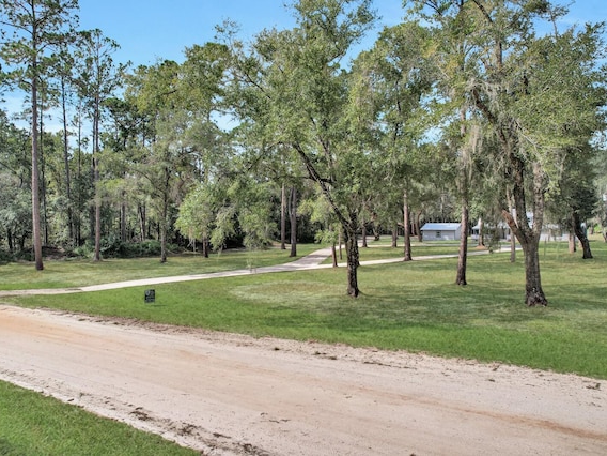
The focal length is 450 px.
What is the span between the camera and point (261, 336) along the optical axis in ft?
32.6

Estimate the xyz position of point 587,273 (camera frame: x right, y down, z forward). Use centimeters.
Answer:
(1397, 224, 2223)

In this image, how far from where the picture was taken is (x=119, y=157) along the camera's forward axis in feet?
99.9

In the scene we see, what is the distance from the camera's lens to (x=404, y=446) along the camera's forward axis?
4673mm

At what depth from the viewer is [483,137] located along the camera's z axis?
1207cm

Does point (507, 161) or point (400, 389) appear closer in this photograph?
point (400, 389)

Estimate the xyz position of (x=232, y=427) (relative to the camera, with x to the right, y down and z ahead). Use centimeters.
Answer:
(-81, 227, 515)

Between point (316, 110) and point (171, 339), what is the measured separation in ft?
24.1

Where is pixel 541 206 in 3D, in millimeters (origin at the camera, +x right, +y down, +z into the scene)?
(6975, -643, 13249)

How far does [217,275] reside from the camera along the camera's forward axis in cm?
2268

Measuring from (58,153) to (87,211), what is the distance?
13225 millimetres

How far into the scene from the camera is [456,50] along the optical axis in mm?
12256

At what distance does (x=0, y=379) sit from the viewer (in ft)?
22.2

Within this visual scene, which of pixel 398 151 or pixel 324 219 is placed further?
pixel 324 219

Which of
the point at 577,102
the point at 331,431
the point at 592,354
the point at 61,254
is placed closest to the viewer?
the point at 331,431

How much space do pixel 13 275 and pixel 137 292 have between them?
11388mm

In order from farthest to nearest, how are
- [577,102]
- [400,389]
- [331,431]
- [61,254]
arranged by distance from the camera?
[61,254], [577,102], [400,389], [331,431]

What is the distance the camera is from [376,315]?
1231 centimetres

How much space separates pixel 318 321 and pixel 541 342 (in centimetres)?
503

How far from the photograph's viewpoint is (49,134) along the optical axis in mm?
45999

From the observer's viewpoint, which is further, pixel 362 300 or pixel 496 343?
pixel 362 300

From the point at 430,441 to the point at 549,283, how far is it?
16747 mm

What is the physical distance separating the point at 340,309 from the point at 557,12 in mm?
10564
